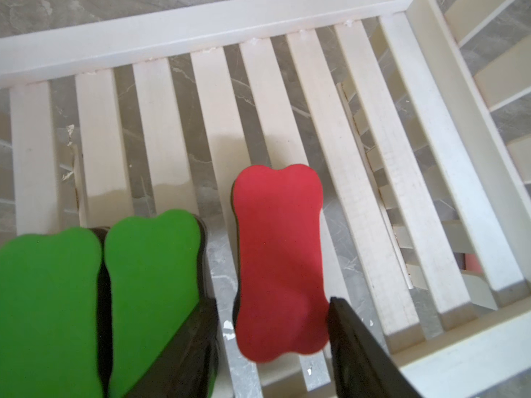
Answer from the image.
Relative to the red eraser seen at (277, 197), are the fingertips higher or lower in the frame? lower
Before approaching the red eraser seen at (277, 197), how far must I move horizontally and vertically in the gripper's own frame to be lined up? right: 0.004 metres, then up: 0.034 metres
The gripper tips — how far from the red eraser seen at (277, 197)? 0.043 metres
